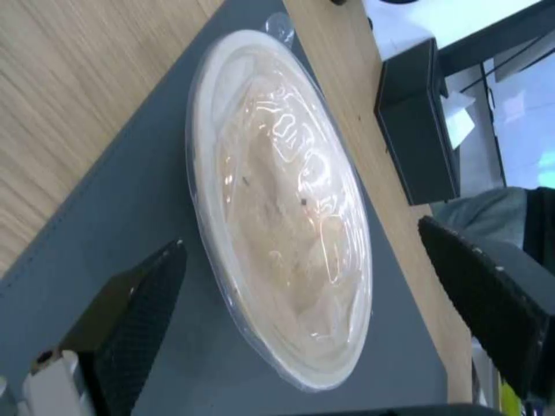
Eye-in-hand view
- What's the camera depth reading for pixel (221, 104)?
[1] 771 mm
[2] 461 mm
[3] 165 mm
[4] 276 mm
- [3]
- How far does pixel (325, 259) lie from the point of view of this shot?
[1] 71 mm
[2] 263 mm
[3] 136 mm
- [2]
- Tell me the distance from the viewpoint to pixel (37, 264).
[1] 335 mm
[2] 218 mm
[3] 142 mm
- [3]
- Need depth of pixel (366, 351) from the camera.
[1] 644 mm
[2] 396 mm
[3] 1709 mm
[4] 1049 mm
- [2]
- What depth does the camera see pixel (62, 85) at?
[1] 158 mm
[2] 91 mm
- [1]
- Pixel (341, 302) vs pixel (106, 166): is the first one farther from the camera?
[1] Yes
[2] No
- [1]
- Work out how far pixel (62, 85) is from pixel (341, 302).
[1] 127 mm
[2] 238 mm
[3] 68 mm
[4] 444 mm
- [2]
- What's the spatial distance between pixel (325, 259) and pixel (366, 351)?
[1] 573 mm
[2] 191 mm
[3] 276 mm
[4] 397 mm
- [2]
